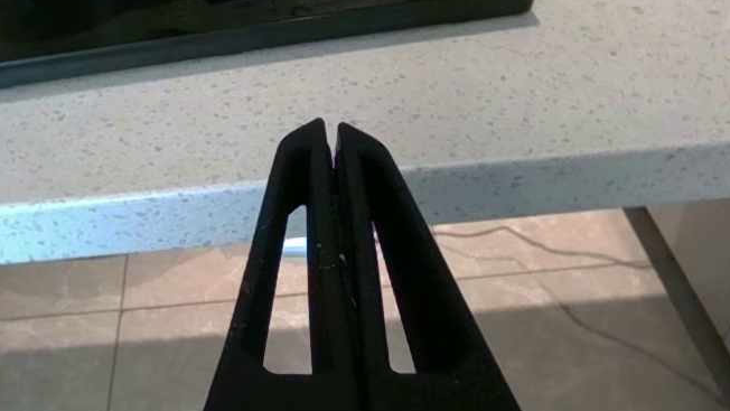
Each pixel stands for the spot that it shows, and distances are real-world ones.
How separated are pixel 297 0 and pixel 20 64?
6.85 inches

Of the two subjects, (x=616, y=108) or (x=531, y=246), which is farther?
(x=531, y=246)

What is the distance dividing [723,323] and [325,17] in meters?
1.055

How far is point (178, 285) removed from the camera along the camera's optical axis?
1.394 m

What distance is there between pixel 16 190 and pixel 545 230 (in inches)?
49.30

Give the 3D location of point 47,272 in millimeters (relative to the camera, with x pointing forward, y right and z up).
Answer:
(1404, -645, -136)

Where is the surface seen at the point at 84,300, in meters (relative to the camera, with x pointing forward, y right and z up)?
(1.366, -0.551, -0.186)

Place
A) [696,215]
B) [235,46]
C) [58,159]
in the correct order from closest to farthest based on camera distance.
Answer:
[58,159] → [235,46] → [696,215]

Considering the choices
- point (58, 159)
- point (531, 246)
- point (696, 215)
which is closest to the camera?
point (58, 159)

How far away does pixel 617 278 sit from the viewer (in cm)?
141.6

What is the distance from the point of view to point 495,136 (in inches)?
14.81

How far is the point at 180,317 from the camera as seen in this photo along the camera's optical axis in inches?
53.13

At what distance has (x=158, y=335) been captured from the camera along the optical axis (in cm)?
132.3

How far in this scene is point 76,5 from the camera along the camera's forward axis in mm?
457

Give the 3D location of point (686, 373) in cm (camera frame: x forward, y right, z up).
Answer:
(129.5, 52.7, -27.9)

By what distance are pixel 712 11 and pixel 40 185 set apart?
39.0 cm

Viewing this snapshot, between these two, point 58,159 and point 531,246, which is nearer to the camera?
point 58,159

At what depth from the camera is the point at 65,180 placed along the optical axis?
1.148ft

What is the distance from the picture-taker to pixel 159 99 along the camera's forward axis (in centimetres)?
39.6

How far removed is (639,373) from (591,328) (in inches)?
4.14

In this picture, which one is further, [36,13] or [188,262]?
[188,262]

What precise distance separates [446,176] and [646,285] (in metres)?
1.156

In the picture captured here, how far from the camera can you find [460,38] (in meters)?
0.434
